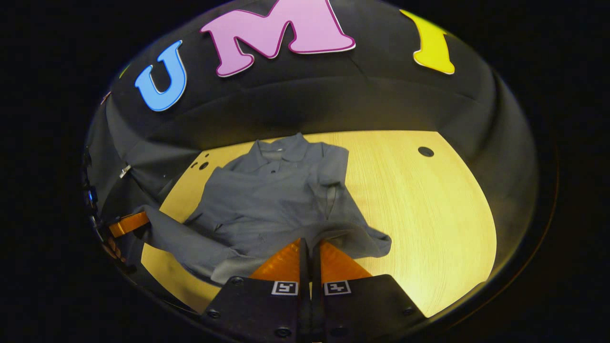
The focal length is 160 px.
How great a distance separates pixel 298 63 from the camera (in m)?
0.28

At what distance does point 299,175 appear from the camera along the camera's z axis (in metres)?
0.39

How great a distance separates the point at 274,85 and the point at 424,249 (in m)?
0.55

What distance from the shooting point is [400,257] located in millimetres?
193

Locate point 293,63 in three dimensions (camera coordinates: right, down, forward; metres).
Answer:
(-0.032, -0.311, 0.278)

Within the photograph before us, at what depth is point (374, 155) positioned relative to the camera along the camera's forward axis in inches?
15.99

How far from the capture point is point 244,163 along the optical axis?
0.49 m

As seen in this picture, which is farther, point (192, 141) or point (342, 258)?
point (192, 141)

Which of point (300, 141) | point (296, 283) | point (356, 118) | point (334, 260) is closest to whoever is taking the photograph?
point (296, 283)

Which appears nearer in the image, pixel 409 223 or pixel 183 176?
pixel 409 223

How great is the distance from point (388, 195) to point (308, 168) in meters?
0.21

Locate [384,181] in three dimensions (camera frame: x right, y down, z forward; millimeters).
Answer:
(187, 15, 332)

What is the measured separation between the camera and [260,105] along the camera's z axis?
0.41m

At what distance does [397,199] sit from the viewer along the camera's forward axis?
285 millimetres

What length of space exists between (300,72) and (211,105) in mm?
311

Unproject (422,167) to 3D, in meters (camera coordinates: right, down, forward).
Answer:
(0.316, -0.024, 0.326)

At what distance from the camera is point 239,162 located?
0.50 metres

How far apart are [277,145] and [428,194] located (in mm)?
489

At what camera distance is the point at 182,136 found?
0.52m

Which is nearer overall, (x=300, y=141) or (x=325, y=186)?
(x=325, y=186)

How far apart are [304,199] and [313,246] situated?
0.20 metres

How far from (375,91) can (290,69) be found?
23.8cm

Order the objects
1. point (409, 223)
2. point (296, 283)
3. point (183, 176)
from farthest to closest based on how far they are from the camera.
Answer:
point (183, 176)
point (409, 223)
point (296, 283)
